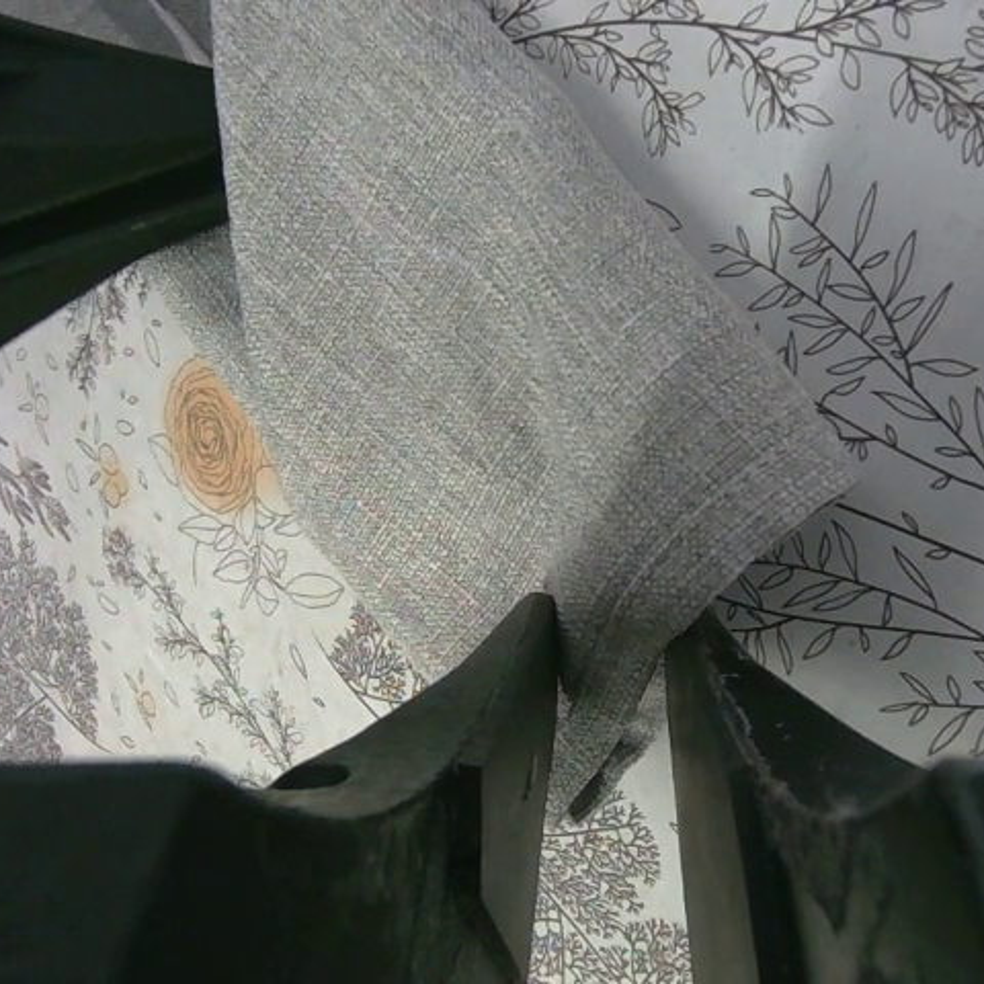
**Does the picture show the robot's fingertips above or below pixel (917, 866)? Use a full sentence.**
The robot's fingertips appear above pixel (917, 866) in the picture.

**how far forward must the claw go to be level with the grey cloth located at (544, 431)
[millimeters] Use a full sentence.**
In the gripper's forward direction, the gap from the tips to the grey cloth located at (544, 431) measures 17 mm.

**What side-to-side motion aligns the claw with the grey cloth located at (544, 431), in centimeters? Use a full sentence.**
The lateral move that lines the hand up with the grey cloth located at (544, 431) is 1.0 cm to the left.

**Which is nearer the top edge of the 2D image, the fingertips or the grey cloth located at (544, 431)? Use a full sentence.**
The grey cloth located at (544, 431) is nearer the top of the 2D image than the fingertips.

